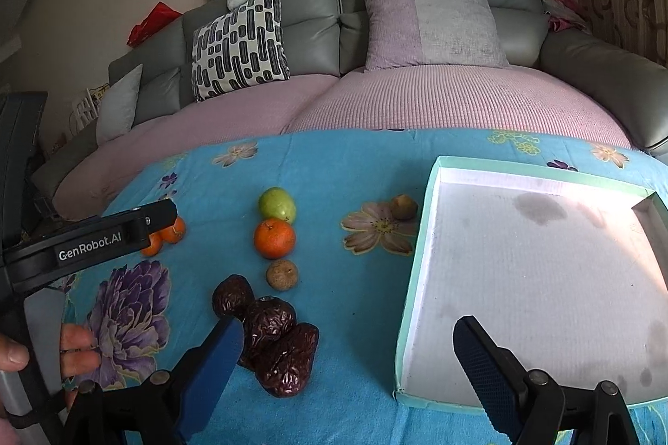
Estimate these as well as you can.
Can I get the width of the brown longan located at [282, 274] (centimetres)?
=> 2.7
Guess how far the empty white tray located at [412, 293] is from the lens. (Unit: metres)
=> 0.176
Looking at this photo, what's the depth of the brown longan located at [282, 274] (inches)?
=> 8.8
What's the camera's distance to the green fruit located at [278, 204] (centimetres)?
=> 27.9
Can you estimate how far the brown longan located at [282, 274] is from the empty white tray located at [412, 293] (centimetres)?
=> 10.5
